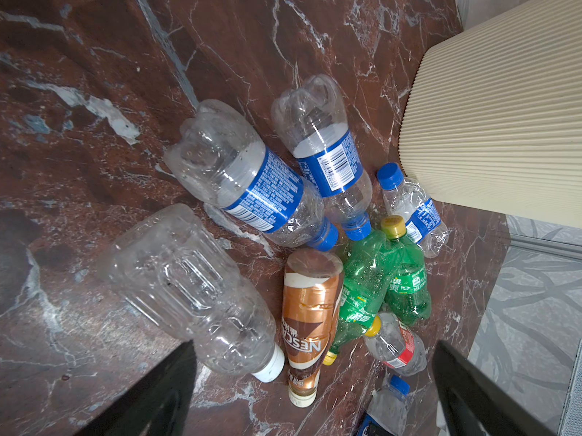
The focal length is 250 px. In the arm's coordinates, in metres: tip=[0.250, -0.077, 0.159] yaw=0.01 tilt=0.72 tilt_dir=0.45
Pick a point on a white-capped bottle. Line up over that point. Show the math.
White-capped bottle: pixel (192, 291)
Spot straight below the gripper: (223, 276)
Offset right in the picture ≈ -0.021 m
Offset up in the picture ≈ -0.003 m
Picture right, in the arm's axes = (cos(yaw), sin(yaw)) = (cos(0.01), sin(0.01)) = (1.000, 0.010)
Picture up, in the arm's axes = (-sin(yaw), cos(yaw)) = (-0.010, 1.000)
Move = offset right × picture right + offset up × picture up = -0.021 × (1.000, 0.010) + (-0.003) × (-0.010, 1.000) = (-0.021, -0.003) m
New position = tip + move = (0.250, -0.077) + (-0.021, -0.003) = (0.229, -0.080) m
Length of the move = √((-0.021)² + (-0.003)²) = 0.021 m
Lined up already (within 0.02 m)? 0.021 ≥ 0.02, so no
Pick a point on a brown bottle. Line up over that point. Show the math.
Brown bottle: pixel (307, 321)
Spot straight below the gripper: (223, 276)
Offset right in the picture ≈ 0.072 m
Offset up in the picture ≈ -0.062 m
Picture right, in the arm's axes = (cos(yaw), sin(yaw)) = (cos(0.01), sin(0.01)) = (1.000, 0.010)
Picture up, in the arm's axes = (-sin(yaw), cos(yaw)) = (-0.010, 1.000)
Move = offset right × picture right + offset up × picture up = 0.072 × (1.000, 0.010) + (-0.062) × (-0.010, 1.000) = (0.073, -0.061) m
New position = tip + move = (0.250, -0.077) + (0.073, -0.061) = (0.323, -0.138) m
Length of the move = √(0.073² + (-0.061)²) = 0.095 m
Lined up already (within 0.02 m)? 0.095 ≥ 0.02, so no
